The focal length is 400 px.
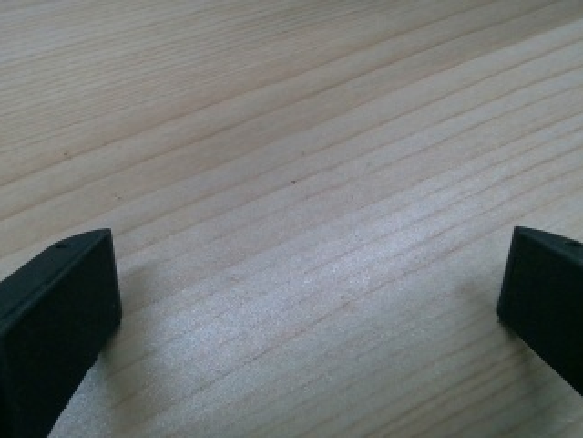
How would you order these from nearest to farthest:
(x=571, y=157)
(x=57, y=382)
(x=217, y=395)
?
(x=57, y=382) < (x=217, y=395) < (x=571, y=157)

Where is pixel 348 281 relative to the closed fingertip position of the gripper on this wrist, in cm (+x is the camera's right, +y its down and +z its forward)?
(1.6, 1.3, 1.5)

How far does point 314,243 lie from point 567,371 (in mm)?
73

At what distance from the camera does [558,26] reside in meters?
0.19

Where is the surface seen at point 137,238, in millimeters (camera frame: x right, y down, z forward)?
(-52, 6, 130)

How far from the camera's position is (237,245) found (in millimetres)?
132

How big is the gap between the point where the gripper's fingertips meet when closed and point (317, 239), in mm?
22

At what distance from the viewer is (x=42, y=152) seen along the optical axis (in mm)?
141

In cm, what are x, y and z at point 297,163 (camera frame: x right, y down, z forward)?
(0.2, -2.1, 14.8)

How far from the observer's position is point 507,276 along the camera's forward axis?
103 millimetres

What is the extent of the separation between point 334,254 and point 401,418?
5.2cm

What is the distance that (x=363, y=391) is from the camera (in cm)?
11.6

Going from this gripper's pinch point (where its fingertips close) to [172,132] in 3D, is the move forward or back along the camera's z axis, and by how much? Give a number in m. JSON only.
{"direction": "forward", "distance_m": 0.036}

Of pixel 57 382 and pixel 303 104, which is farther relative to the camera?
pixel 303 104

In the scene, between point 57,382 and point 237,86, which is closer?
point 57,382

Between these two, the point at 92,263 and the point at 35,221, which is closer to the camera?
the point at 92,263

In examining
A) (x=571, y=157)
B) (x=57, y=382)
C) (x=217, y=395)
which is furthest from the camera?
(x=571, y=157)

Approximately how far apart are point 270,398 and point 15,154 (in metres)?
0.12

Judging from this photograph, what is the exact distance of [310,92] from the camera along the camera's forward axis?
16.4cm

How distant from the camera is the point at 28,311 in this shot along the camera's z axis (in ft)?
0.20

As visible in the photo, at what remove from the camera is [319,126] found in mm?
157

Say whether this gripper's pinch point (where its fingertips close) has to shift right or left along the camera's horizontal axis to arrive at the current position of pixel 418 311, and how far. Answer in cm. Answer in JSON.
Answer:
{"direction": "right", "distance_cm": 3.8}

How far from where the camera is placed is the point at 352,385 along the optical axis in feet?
0.38

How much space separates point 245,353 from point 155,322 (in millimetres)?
29

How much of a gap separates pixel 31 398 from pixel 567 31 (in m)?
0.24

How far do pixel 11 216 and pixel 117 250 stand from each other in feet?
0.13

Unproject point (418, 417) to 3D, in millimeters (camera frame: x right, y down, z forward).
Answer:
(36, 56, 114)
